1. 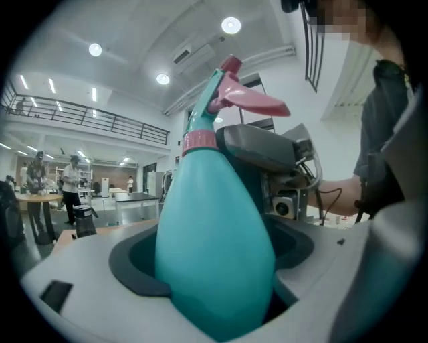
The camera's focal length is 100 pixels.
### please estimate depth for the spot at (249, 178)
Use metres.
about 0.098 m

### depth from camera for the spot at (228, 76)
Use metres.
about 0.082 m

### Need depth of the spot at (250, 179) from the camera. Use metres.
about 0.098 m

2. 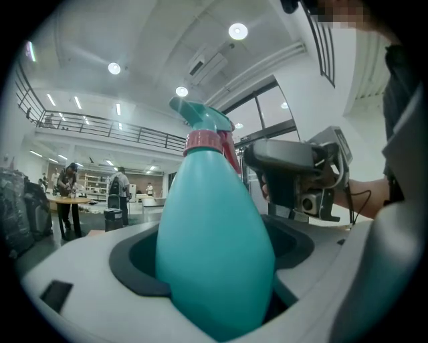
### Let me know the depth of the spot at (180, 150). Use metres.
about 4.306 m

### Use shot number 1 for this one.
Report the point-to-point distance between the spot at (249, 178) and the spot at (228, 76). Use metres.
about 0.107 m

